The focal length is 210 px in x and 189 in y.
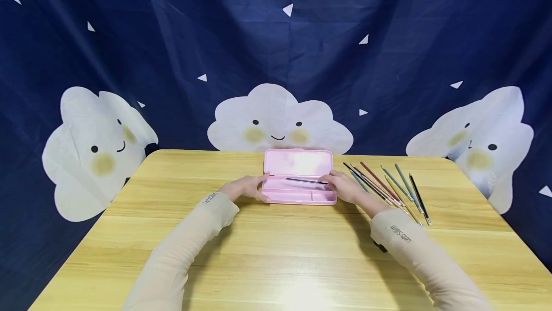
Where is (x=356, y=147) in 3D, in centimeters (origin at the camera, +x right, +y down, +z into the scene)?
(25.8, -2.9, 65.5)

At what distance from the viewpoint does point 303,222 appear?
499 millimetres

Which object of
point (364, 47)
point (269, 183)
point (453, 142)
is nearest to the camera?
point (364, 47)

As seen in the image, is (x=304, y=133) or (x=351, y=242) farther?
(x=304, y=133)

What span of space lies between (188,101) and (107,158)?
10.40 inches

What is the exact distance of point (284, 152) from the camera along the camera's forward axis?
0.609 m

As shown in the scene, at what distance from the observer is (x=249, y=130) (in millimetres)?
632

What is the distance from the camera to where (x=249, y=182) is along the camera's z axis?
1.634 feet

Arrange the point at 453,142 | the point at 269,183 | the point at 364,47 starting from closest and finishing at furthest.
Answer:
the point at 364,47 < the point at 269,183 < the point at 453,142

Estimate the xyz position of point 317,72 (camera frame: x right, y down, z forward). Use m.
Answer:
(0.098, -0.219, 0.485)

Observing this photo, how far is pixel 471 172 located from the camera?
0.578 m

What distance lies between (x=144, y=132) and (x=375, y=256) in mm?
798

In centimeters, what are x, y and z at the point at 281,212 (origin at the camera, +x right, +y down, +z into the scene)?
(1.4, 15.9, 51.9)

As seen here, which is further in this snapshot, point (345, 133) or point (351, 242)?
point (345, 133)

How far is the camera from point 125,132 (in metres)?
0.607

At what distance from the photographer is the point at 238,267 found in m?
0.427

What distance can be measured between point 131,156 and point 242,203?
1.218 ft

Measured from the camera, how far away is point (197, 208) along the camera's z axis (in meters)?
0.369

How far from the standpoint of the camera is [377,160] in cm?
65.3

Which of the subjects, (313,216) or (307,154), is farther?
(307,154)

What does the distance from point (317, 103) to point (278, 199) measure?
0.990ft

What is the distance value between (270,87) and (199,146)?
0.337 metres

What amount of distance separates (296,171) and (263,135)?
0.534 feet
